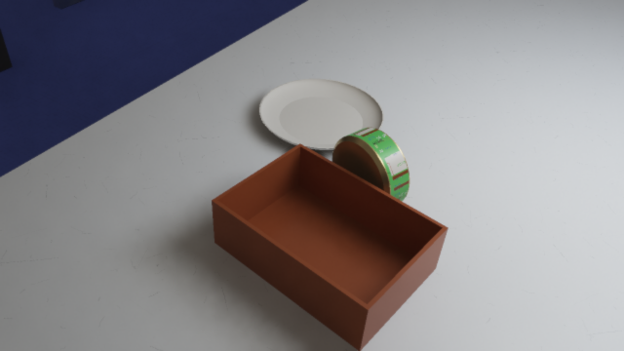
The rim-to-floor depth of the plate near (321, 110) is 1.3 centimetres.
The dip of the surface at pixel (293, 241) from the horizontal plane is 0 deg.
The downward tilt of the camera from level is 40 deg.
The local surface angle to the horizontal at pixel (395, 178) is 63 deg.
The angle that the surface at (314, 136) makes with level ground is 0 deg.
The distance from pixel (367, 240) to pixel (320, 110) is 23.0 centimetres.
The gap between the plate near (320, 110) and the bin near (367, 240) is 4.9 centimetres.
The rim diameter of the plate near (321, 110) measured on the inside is 15.2 centimetres.
